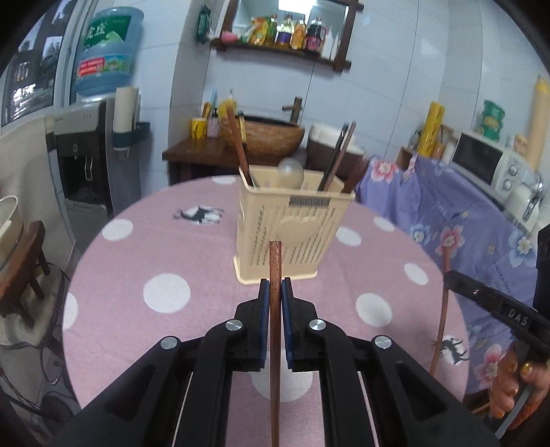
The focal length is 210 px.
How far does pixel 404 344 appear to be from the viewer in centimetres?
24.6

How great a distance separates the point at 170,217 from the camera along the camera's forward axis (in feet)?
1.296

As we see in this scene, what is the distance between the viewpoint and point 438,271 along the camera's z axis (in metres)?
0.415

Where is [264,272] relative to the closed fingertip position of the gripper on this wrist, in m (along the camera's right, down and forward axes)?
(-0.016, 0.025, 0.170)

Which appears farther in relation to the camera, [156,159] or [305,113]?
[305,113]

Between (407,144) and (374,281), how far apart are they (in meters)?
1.239

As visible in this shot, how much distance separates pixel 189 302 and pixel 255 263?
10.6 cm

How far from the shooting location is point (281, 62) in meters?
0.885

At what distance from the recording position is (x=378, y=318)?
0.286 m

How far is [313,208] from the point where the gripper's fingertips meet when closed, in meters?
0.140

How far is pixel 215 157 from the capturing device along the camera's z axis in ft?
2.504

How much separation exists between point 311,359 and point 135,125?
2.794 ft

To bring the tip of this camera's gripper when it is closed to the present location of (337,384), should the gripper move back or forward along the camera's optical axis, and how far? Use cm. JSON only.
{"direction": "back", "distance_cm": 8.5}

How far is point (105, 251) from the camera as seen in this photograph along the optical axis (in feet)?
0.917

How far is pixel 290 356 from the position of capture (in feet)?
0.214

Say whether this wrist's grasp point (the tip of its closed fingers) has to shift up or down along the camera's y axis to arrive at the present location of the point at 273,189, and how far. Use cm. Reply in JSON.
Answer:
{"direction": "up", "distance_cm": 7.7}

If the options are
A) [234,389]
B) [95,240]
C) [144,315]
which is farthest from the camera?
[95,240]

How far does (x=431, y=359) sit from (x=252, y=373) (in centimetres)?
28.1

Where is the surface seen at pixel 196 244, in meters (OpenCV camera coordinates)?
(-0.139, 0.024, 0.351)

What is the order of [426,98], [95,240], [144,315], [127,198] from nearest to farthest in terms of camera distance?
[144,315] → [95,240] → [127,198] → [426,98]

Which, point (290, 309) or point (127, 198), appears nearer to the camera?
point (290, 309)

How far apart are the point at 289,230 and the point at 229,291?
0.122 m

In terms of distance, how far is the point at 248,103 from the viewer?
1027 mm

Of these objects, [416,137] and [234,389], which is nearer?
[234,389]

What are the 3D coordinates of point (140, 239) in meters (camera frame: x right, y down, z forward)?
(-0.246, 0.016, 0.326)

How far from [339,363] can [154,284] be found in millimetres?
288

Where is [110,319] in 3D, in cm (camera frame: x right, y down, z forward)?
(-21.5, 11.6, 19.4)
